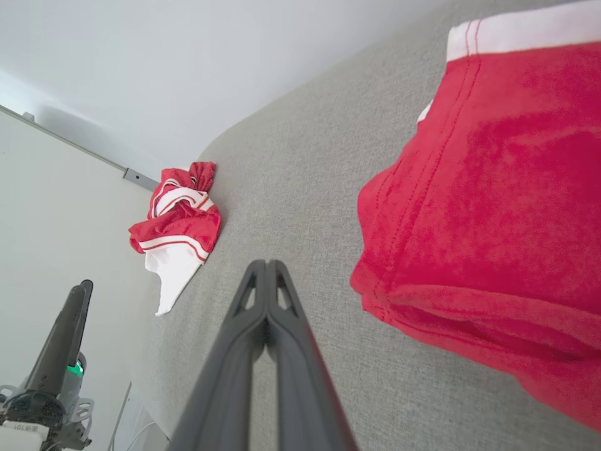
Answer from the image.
Q: Estimate depth: the point at <533, 93>.
A: I'd say 13.3 cm.
Q: What's the distance from my viewpoint to the point at <303, 405>?
A: That's 5.9 cm.
Q: Compute the norm of the vector from the point at <180, 35> to the point at <303, 405>.
A: Close to 70.6 cm.
Q: How far away from the viewer does the point at <534, 423> sit?
A: About 12.4 cm from the camera.
Q: Which one is deeper in the image, the point at <417, 36> or the point at <178, 390>?
A: The point at <178, 390>, it's more distant.
Q: Tell me which of the point at <322, 373> and the point at <180, 35> is more distant from the lens.
A: The farther one is the point at <180, 35>.
Q: dist the point at <417, 36> to the point at <322, 373>?
A: I'd say 30.9 cm.
